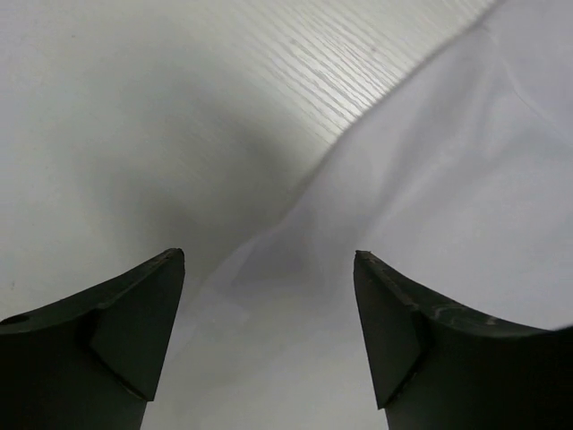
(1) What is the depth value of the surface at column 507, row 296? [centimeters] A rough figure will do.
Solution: 22 centimeters
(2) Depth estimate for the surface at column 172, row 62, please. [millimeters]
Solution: 192 millimeters
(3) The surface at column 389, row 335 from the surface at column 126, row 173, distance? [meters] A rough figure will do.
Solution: 0.18 meters
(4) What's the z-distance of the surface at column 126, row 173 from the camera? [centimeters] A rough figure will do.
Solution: 21 centimeters
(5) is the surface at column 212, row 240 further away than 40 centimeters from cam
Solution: no
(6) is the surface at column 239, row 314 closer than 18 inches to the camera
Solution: yes
